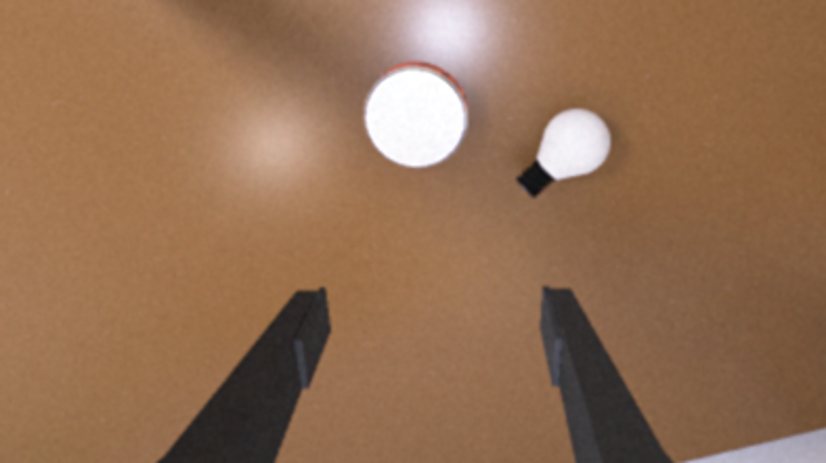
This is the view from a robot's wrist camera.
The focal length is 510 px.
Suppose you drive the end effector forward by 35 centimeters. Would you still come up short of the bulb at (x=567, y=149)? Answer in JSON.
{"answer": false}
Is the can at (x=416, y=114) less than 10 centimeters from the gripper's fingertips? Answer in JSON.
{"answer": false}
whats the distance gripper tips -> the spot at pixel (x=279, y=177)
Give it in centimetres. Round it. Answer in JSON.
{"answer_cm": 36}
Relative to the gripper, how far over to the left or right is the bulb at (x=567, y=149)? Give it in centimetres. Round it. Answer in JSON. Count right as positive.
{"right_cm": 9}
